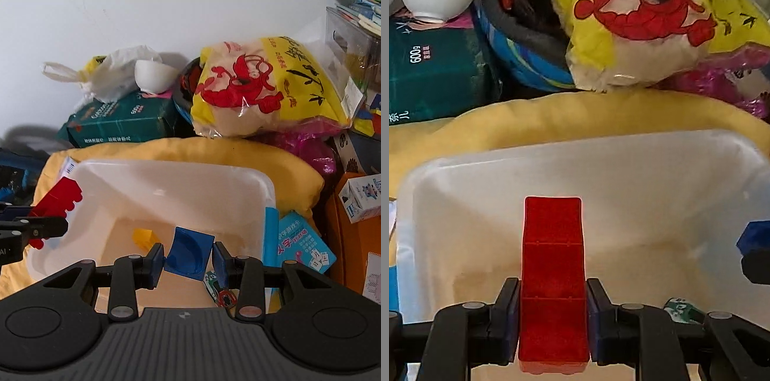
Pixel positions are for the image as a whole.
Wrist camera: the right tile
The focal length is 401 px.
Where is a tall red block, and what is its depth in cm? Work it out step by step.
Pixel: (553, 273)
Edges: (520, 285), (586, 285)
Apparent size = 586 − 520 = 66 px
Physical size ≈ 2.3 cm
Distance = focal length × physical size ÷ apparent size = 401 × 2.3 ÷ 66 = 14.0 cm
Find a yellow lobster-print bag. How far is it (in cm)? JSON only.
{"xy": [661, 4], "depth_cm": 32.1}
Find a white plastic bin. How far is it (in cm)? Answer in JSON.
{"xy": [606, 161], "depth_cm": 28.1}
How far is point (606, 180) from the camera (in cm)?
29.9
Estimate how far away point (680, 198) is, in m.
0.344
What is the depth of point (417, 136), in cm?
37.7
